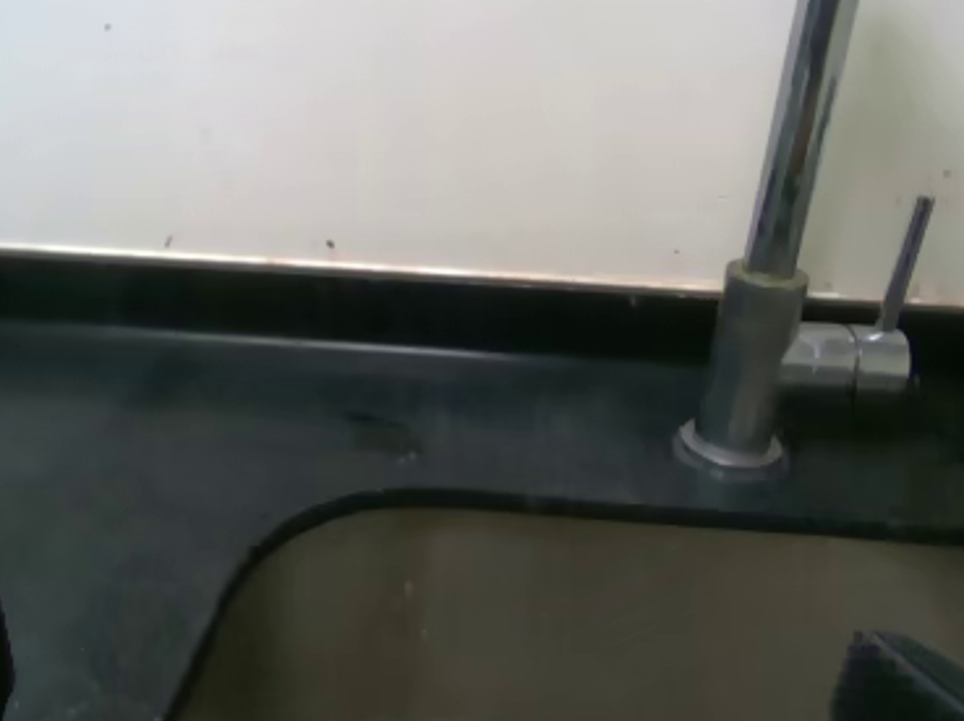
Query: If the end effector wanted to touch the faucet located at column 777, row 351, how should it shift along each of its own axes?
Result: 16.3 centimeters right, 11.7 centimeters down and 28.9 centimeters forward
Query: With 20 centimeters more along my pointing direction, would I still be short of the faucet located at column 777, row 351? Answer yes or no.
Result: Yes
